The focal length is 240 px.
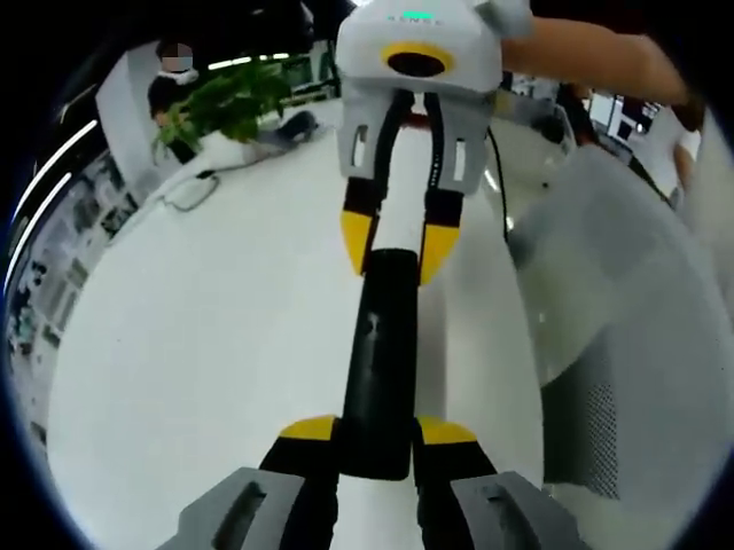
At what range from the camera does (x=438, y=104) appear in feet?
0.340

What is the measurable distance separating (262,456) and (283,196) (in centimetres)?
36.7

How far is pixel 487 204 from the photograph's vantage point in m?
0.302

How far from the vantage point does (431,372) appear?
179 millimetres

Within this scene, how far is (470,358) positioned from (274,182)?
0.437 metres

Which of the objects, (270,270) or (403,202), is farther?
(403,202)

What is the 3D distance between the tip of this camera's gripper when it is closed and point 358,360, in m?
0.018

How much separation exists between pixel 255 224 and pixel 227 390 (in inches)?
9.63

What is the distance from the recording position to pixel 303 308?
0.734 ft

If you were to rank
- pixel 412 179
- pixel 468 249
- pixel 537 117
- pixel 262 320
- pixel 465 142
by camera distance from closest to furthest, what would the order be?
pixel 465 142
pixel 262 320
pixel 468 249
pixel 412 179
pixel 537 117

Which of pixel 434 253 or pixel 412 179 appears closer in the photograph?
pixel 434 253

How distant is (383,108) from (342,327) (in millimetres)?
172

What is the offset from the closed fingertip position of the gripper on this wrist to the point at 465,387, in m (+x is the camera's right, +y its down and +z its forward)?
(0.068, 0.020, 0.045)

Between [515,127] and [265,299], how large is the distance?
421.1 centimetres

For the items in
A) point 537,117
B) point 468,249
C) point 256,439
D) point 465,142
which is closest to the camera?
point 465,142

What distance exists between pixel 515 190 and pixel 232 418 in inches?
79.61

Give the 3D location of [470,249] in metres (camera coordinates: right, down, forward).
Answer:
(0.101, -0.052, 0.253)

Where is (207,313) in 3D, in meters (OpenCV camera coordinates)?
(-0.199, 0.020, 0.229)

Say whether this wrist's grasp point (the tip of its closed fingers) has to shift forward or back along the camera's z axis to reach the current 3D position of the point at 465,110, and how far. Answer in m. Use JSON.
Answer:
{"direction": "back", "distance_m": 0.022}

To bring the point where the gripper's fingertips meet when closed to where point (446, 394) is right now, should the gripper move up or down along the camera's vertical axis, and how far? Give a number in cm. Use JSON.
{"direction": "down", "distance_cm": 2.4}

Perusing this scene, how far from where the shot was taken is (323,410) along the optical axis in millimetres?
168

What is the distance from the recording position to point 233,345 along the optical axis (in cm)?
20.4

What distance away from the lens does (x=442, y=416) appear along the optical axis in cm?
15.9

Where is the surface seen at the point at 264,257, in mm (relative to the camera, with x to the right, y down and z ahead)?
(-141, -48, 273)

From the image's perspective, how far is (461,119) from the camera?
10.6 centimetres

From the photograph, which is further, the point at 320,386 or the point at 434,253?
the point at 320,386

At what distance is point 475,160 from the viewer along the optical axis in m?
0.119
